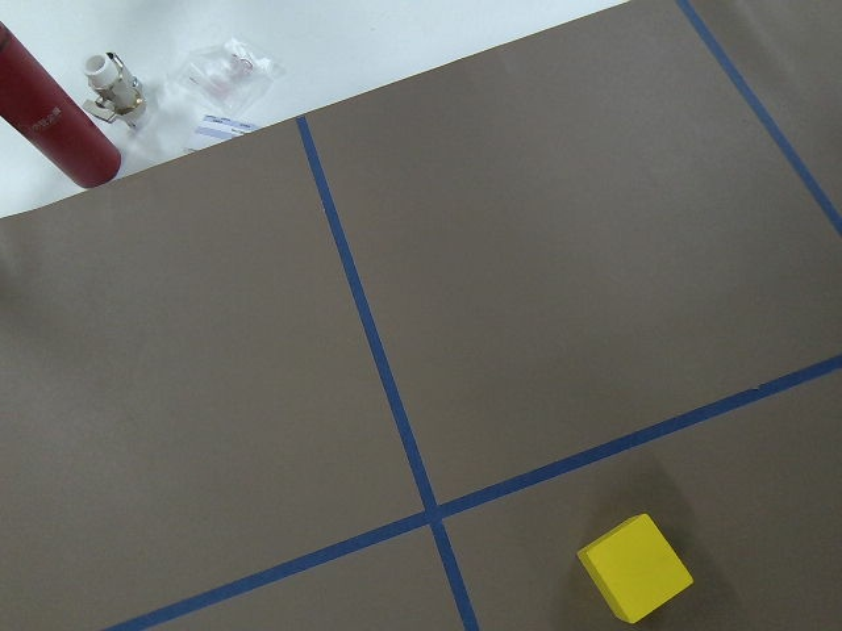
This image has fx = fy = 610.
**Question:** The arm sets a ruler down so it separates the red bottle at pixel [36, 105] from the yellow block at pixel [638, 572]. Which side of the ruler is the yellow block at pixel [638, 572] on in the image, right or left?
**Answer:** right

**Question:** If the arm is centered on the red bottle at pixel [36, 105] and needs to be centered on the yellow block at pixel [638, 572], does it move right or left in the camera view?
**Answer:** right

